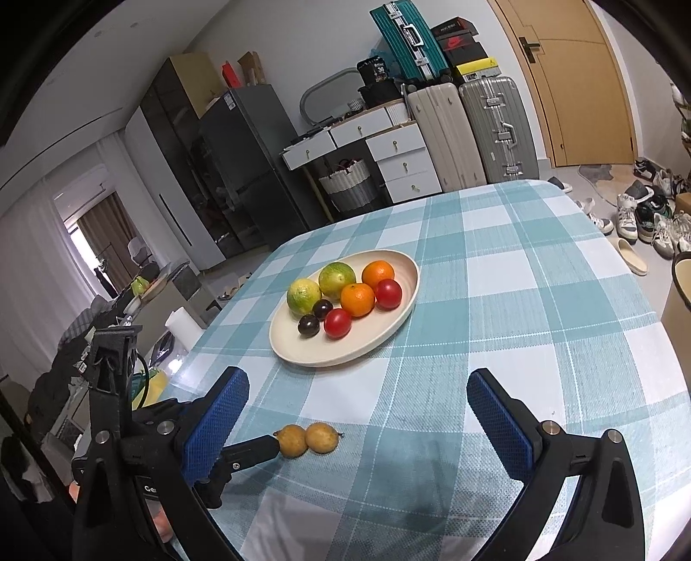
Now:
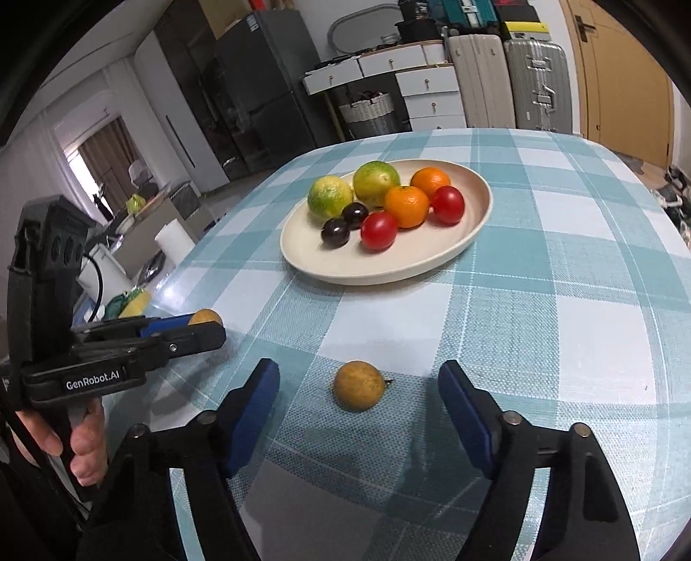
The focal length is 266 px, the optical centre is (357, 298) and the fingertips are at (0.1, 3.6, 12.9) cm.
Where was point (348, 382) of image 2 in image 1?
[314, 437]
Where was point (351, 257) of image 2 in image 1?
[321, 344]
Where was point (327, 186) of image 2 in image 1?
[299, 289]
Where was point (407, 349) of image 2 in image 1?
[355, 409]
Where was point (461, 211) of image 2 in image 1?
[398, 297]
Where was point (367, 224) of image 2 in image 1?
[328, 319]
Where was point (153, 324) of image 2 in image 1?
[187, 408]
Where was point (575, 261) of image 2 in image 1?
[492, 320]
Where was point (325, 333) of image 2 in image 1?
[304, 402]
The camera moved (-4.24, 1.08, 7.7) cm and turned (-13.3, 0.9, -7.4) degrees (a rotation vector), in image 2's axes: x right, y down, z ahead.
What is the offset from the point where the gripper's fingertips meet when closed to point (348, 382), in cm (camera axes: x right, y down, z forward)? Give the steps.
In image 1: (314, 437)
Lens distortion: too large to triangulate
Depth by eye ≈ 12.6 cm
Right of the camera = (x - centre x) * depth / focal length = (348 - 357) * 12.6 / 266 = -0.4 cm
Down from the camera = (y - centre y) * depth / focal length = (382 - 298) * 12.6 / 266 = 4.0 cm
From the fingertips = (right, down, depth) - fingertips = (-0.4, 4.0, 12.6) - (0.1, 3.6, 12.9) = (-0.5, 0.4, -0.3) cm
Between the fingers? yes
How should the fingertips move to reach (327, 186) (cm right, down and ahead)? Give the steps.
In image 1: (299, 289)
Lens distortion: too large to triangulate
Depth by eye ≈ 23.8 cm
Right of the camera ≈ -3.0 cm
Down from the camera ≈ -10.8 cm
From the fingertips = (right, down, depth) - fingertips = (-3.0, -10.8, 23.8) - (0.1, 3.6, 12.9) = (-3.1, -14.4, 10.9) cm
Between the fingers? no
